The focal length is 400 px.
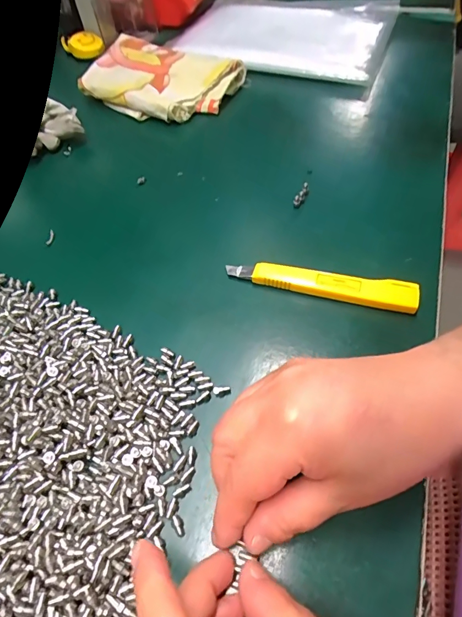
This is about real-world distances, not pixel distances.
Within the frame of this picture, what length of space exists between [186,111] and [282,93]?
11.8cm

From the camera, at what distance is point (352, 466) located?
0.537 feet

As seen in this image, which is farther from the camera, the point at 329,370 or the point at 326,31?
the point at 326,31

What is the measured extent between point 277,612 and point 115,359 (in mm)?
166

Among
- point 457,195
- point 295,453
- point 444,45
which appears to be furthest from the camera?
point 457,195

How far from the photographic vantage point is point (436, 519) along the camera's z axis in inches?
7.90

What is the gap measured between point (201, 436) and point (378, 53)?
1.542 feet

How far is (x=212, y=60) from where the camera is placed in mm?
472

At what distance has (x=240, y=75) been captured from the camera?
0.450m

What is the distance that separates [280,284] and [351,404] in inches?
5.27

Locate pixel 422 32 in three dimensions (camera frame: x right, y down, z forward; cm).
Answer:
(24.7, -35.6, 51.3)

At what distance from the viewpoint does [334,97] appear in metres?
0.438

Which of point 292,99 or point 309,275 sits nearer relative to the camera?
point 309,275

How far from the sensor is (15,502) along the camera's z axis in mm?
216

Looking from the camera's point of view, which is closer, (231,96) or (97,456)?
(97,456)

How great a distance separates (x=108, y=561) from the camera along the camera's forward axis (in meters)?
0.193

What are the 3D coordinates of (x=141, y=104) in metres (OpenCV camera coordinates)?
(-0.095, -0.216, 0.424)

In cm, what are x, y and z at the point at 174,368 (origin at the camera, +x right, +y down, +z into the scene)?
(-3.6, 3.9, 25.6)

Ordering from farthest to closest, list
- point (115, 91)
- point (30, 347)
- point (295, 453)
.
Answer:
point (115, 91)
point (30, 347)
point (295, 453)

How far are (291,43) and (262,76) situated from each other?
0.171 feet

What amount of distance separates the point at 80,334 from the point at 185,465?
0.392ft

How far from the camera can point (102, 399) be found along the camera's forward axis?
0.802ft

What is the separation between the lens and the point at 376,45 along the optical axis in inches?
18.12
